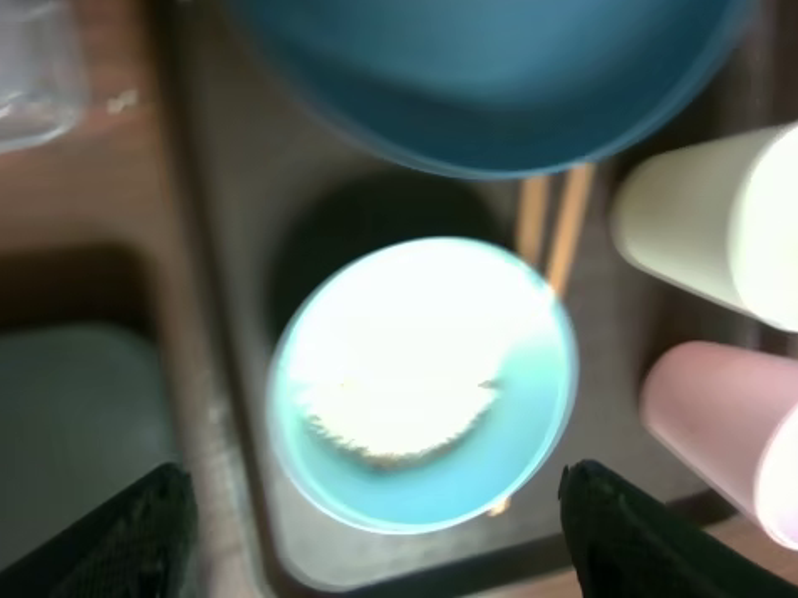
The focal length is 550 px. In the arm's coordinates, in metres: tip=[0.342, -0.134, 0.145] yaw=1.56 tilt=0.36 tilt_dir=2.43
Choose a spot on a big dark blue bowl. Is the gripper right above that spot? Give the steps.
Big dark blue bowl: pixel (488, 86)
Spot straight below the gripper: (292, 312)
Offset right in the picture ≈ 0.082 m
Offset up in the picture ≈ 0.097 m
Picture right, in the arm's axes = (cos(yaw), sin(yaw)) = (cos(1.56), sin(1.56)) = (0.011, 1.000)
Picture up, in the arm's axes = (-sin(yaw), cos(yaw)) = (-1.000, 0.011)
Move = offset right × picture right + offset up × picture up = 0.082 × (0.011, 1.000) + 0.097 × (-1.000, 0.011) = (-0.096, 0.083) m
New position = tip + move = (0.342, -0.134) + (-0.096, 0.083) = (0.246, -0.051) m
Length of the move = √((-0.096)² + 0.083²) = 0.127 m
Lined up (within 0.02 m)? 0.127 ≥ 0.02, so no
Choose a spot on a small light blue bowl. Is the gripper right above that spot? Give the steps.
Small light blue bowl: pixel (443, 278)
Spot straight below the gripper: (292, 312)
Offset right in the picture ≈ 0.063 m
Offset up in the picture ≈ 0.016 m
Picture right, in the arm's axes = (cos(yaw), sin(yaw)) = (cos(1.56), sin(1.56)) = (0.011, 1.000)
Picture up, in the arm's axes = (-sin(yaw), cos(yaw)) = (-1.000, 0.011)
Move = offset right × picture right + offset up × picture up = 0.063 × (0.011, 1.000) + 0.016 × (-1.000, 0.011) = (-0.015, 0.063) m
New position = tip + move = (0.342, -0.134) + (-0.015, 0.063) = (0.327, -0.071) m
Length of the move = √((-0.015)² + 0.063²) = 0.065 m
Lined up (within 0.02 m)? 0.065 ≥ 0.02, so no
